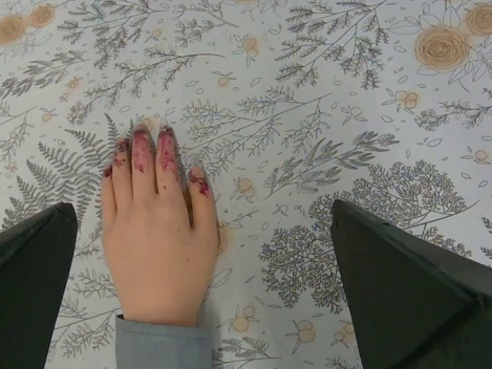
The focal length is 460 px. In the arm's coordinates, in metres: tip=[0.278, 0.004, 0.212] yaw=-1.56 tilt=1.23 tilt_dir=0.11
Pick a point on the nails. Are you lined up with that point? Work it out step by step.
Nails: pixel (140, 139)
Where the gripper would land if lowered straight down: (280, 272)
Offset right in the picture ≈ -0.109 m
Offset up in the picture ≈ 0.110 m
Picture right, in the arm's axes = (cos(yaw), sin(yaw)) = (cos(-1.56), sin(-1.56)) = (0.011, -1.000)
Picture up, in the arm's axes = (-sin(yaw), cos(yaw)) = (1.000, 0.011)
Move = offset right * picture right + offset up * picture up = -0.109 * (0.011, -1.000) + 0.110 * (1.000, 0.011) = (0.109, 0.110) m
Target = tip + move = (0.278, 0.004) + (0.109, 0.110) = (0.387, 0.114) m
Length of the move = sqrt(0.109^2 + 0.110^2) = 0.155 m
Lined up (within 0.02 m)? 0.155 >= 0.02, so no
